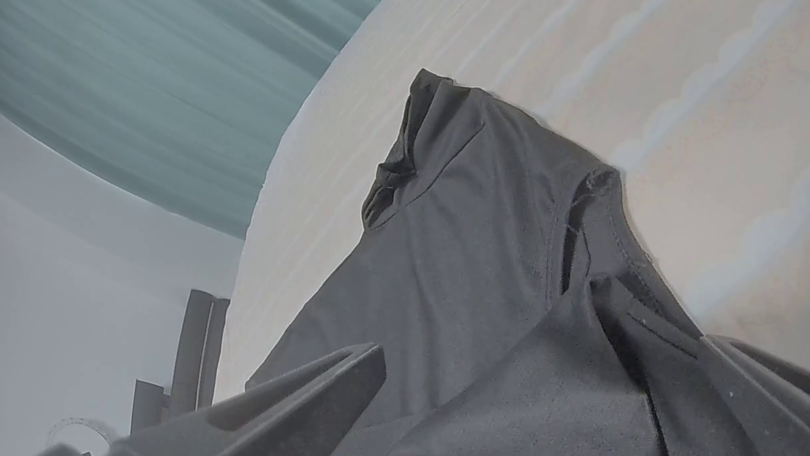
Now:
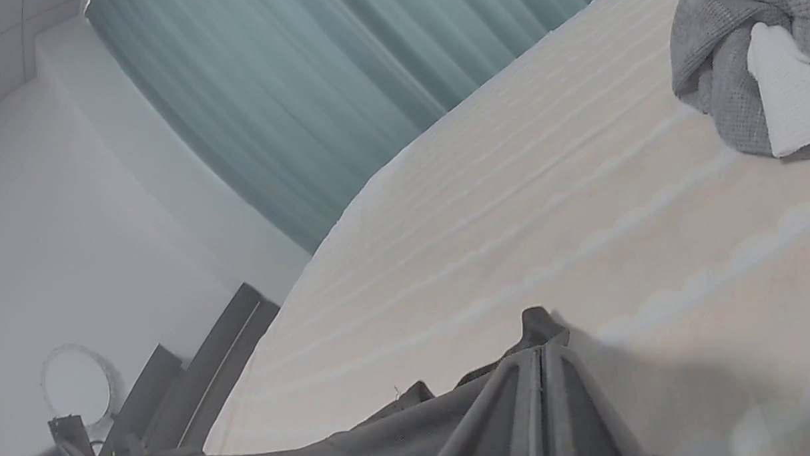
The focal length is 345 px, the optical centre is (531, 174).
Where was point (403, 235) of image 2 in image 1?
[330, 143]
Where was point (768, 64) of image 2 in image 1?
out of view
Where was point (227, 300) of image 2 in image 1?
[183, 313]
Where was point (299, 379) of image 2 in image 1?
[275, 294]
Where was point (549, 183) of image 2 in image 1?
[434, 46]
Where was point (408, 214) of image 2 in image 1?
[329, 130]
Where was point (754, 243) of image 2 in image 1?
[554, 15]
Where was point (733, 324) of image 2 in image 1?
[545, 54]
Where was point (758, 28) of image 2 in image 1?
out of view
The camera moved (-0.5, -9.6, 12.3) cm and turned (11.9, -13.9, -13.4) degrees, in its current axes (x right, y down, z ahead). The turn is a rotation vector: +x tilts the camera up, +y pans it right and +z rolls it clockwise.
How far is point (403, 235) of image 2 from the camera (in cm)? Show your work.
In image 1: (330, 143)
Lens distortion: too large to triangulate
Depth by eye ≈ 54.7 cm
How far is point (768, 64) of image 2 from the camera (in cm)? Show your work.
In image 1: out of view, so can't triangulate
Depth by eye ≈ 17.7 cm
